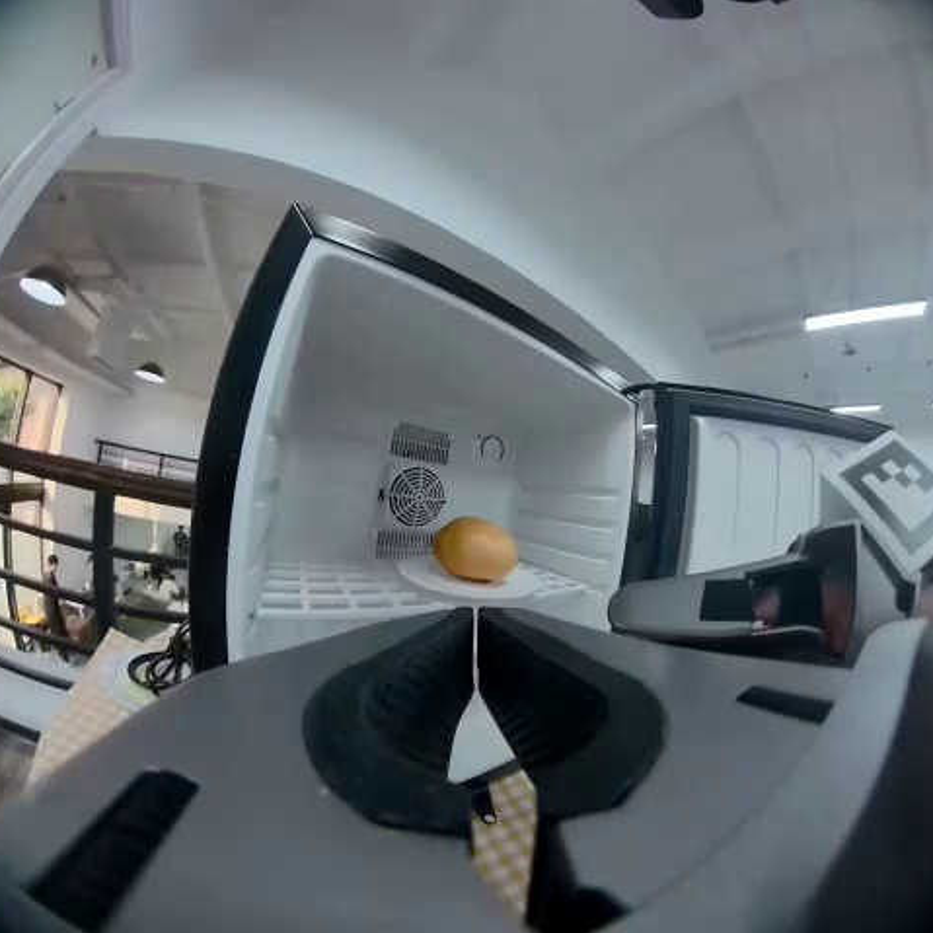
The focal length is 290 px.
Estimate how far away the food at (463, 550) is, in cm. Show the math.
True span ≈ 8.7 cm
Edges: (433, 550), (517, 550)
Span in the image = 517 − 433 = 84 px
Distance from the camera = focal length × true span ÷ span in the image = 290 × 8.7 ÷ 84 = 30.0 cm
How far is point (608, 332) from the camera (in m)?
1.581
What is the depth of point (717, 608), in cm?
9.6
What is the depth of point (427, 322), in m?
0.217
